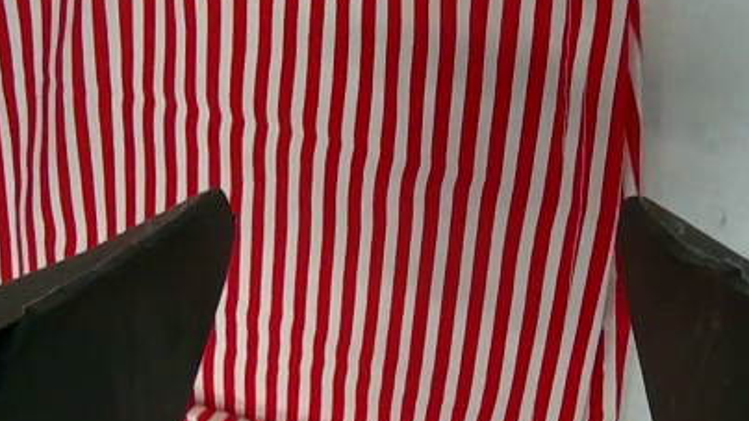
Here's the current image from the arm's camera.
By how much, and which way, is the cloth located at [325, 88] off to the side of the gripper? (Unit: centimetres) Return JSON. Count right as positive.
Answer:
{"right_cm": -3.7}
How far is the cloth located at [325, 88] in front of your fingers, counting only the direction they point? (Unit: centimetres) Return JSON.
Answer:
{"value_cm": 8.4}
